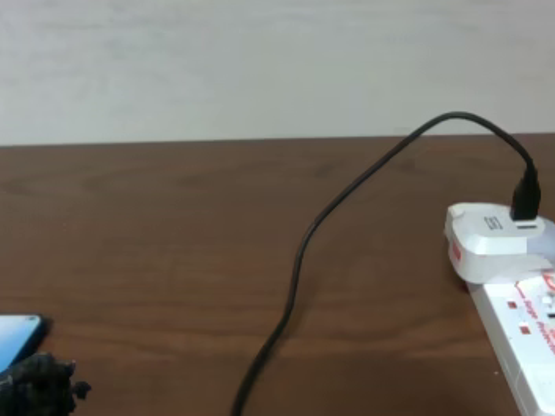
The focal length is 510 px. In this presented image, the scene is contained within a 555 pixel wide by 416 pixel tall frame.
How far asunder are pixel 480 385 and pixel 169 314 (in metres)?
0.211

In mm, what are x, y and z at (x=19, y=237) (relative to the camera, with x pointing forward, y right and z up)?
(468, -229, -27)

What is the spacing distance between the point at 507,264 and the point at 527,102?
339 mm

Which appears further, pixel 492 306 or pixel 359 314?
pixel 359 314

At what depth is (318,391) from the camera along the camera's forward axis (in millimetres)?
296

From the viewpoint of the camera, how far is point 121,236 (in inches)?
18.05

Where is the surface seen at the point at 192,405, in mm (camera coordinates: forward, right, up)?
(295, -48, -114)

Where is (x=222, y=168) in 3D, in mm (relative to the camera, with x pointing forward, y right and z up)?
(563, -59, 43)

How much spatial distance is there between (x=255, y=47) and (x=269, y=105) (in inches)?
2.69

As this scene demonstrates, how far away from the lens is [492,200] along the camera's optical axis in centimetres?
46.8

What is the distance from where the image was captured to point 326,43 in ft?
1.847

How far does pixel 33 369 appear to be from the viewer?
8.7 cm

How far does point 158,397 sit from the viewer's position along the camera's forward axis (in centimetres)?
30.3

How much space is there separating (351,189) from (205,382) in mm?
242

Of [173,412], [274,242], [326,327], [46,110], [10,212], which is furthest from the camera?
[46,110]

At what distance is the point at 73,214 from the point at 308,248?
9.25 inches

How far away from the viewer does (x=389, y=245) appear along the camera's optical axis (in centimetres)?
41.7

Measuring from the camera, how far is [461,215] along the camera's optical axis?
1.133 ft

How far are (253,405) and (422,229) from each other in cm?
21.9

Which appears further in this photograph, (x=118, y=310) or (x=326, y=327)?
(x=118, y=310)

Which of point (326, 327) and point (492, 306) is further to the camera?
point (326, 327)

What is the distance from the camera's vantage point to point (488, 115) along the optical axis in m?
0.591

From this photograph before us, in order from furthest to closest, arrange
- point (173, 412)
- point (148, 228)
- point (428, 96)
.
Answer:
point (428, 96), point (148, 228), point (173, 412)
